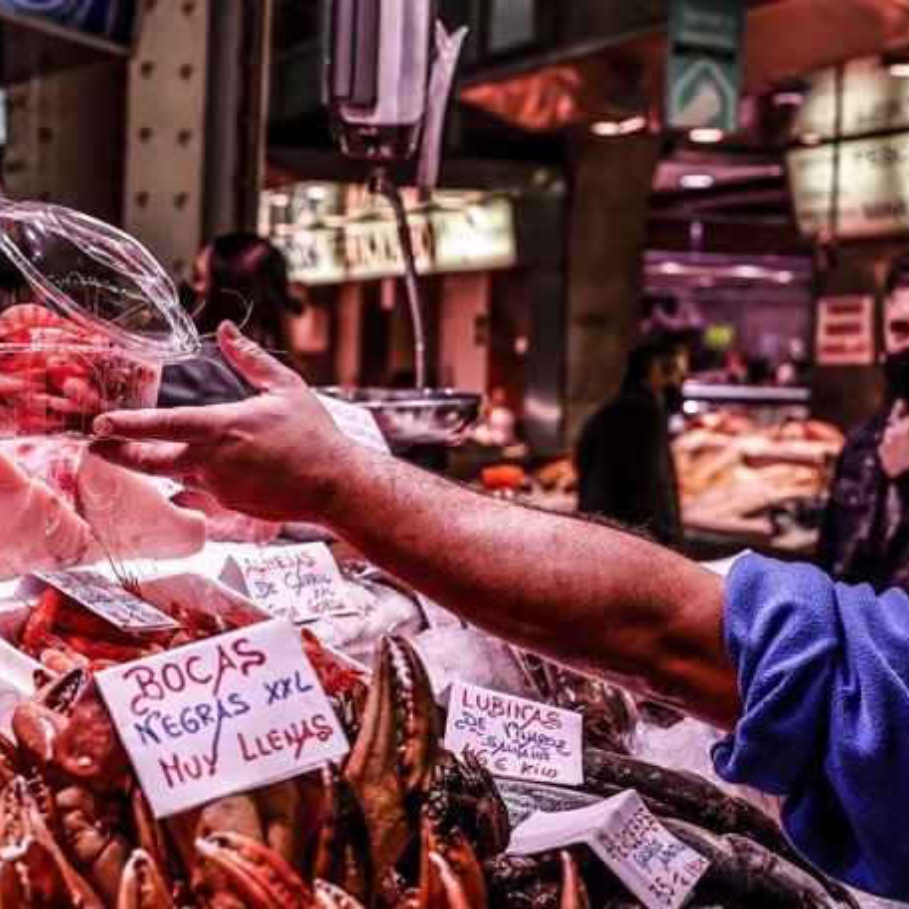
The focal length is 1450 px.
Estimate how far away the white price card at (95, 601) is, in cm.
160.0
